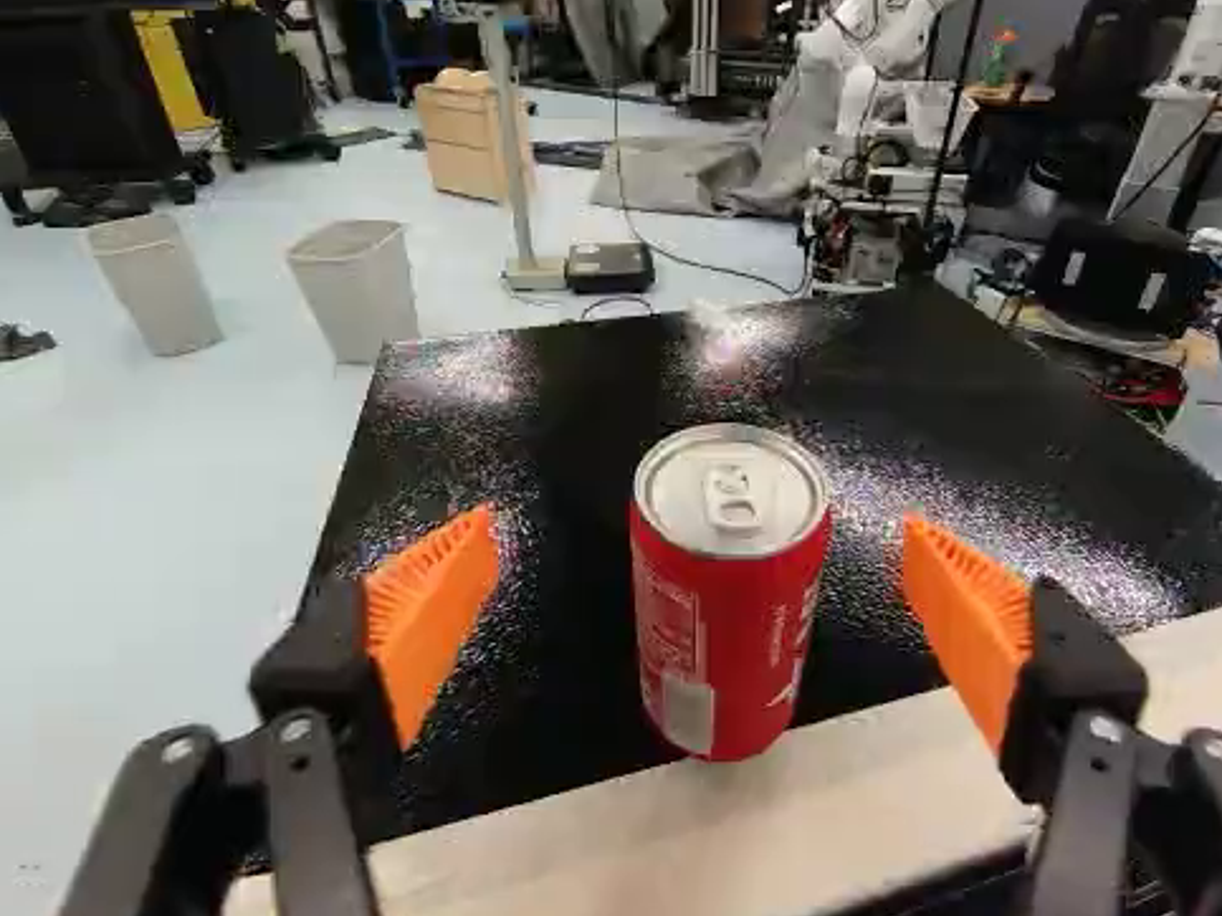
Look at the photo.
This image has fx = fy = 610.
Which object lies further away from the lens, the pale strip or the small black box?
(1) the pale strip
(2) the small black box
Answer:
2
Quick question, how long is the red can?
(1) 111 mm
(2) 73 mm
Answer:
1
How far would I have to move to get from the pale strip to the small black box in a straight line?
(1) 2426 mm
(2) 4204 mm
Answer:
1
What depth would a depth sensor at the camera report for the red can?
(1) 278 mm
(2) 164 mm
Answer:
2
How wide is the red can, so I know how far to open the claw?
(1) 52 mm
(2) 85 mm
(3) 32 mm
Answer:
1
